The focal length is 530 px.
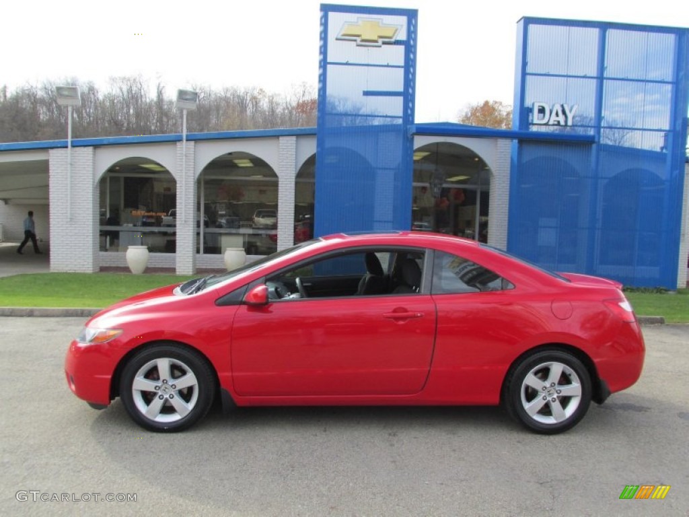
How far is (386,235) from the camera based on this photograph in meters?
4.45

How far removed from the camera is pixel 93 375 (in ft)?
12.8

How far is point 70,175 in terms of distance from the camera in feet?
44.9

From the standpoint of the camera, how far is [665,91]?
40.7 feet

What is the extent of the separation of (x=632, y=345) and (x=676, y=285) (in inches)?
408

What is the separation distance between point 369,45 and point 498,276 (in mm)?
8107

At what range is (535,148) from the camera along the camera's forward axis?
478 inches

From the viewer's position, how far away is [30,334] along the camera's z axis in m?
7.30

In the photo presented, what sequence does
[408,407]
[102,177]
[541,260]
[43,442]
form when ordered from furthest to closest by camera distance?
[102,177] → [541,260] → [408,407] → [43,442]

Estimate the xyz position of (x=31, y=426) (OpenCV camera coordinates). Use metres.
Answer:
(-2.43, 1.31, 4.11)

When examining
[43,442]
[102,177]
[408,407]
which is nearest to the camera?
[43,442]

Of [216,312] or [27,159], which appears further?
[27,159]

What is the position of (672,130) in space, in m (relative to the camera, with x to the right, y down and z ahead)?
(7.68, -3.00, 12.38)

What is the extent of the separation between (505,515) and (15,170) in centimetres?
1873

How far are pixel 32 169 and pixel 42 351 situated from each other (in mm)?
12948

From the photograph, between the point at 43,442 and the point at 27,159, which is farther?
the point at 27,159

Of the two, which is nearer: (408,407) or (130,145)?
(408,407)

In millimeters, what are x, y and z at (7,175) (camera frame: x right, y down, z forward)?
(-11789, -2903, 18469)

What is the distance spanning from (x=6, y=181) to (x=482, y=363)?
21.4 meters

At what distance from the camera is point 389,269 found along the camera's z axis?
486 centimetres

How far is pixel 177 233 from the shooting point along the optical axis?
1401 centimetres

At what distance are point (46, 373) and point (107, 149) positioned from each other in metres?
9.82

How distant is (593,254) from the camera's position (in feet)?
40.7
